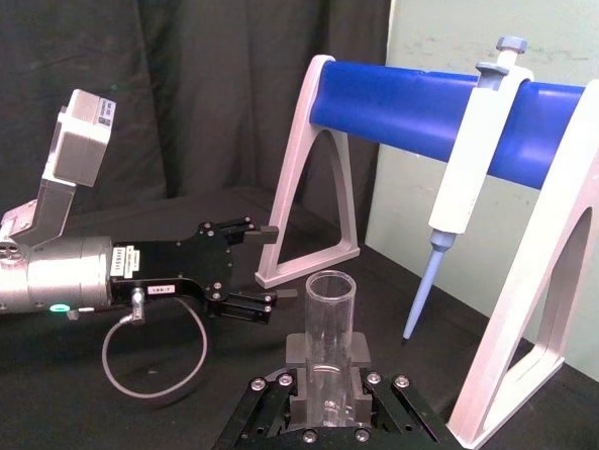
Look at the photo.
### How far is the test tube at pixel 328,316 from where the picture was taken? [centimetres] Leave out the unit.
13.4

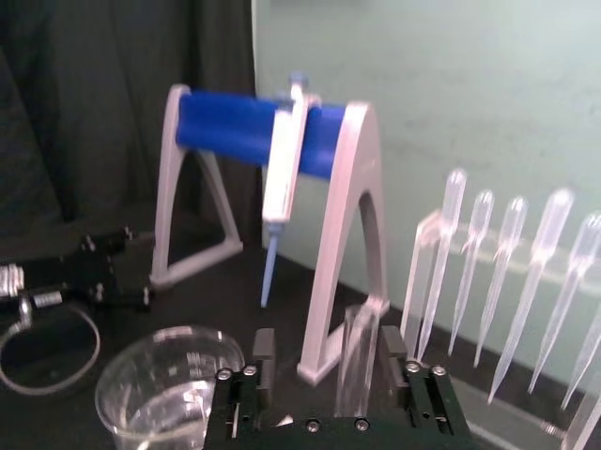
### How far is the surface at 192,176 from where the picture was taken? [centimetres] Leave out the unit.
94.3

